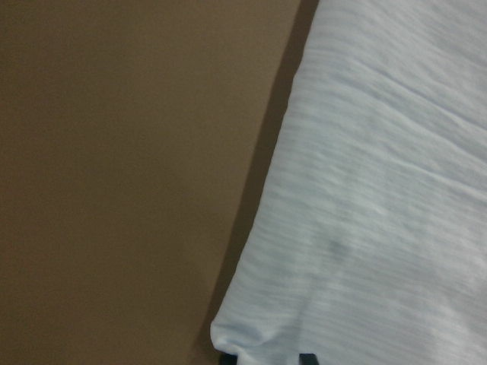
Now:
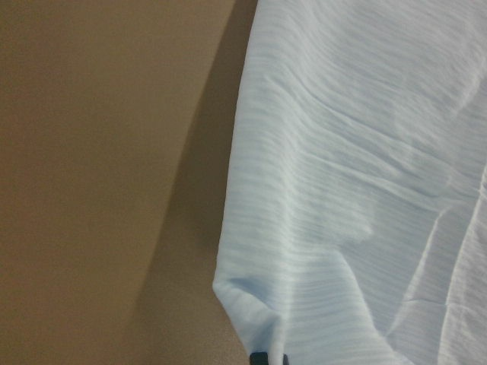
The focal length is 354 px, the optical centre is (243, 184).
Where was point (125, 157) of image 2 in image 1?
[176, 177]
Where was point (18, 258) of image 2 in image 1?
[48, 306]
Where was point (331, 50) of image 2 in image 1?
[430, 31]
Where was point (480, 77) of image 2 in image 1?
out of view
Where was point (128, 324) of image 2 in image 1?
out of view
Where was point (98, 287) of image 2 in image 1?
[145, 341]
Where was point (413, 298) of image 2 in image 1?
out of view
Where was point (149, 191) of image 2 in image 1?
[205, 218]
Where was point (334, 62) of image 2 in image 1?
[434, 47]
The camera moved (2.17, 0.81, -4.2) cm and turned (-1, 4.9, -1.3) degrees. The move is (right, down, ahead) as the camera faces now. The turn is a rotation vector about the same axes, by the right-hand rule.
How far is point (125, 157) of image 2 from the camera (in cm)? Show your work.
Match in image 1: (176, 177)
Lens distortion: small
With the camera's turn undone = (176, 177) rotated by (1, -4.9, 1.3) degrees = (144, 169)
Parallax in x = 144 - 125 = 19 px
Pixels from centre = 144 - 243 = -99 px
Depth = (focal length * move right - pixels from centre * move ahead) / parallax = (354 * 2.17 - (-99) * (-4.2)) / 19 = (768.18 - 415.8) / 19 = 352.38 / 19 = 18.5 cm
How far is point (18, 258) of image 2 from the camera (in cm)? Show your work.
Match in image 1: (48, 306)
Lens distortion: small
With the camera's turn undone = (48, 306) rotated by (1, -4.9, 1.3) degrees = (5, 300)
Parallax in y = 300 - 258 = 42 px
Pixels from centre = 300 - 184 = 116 px
Depth = (focal length * move down - pixels from centre * move ahead) / parallax = (354 * 0.81 - 116 * (-4.2)) / 42 = (286.74 - (-487.2)) / 42 = 773.94 / 42 = 18.4 cm
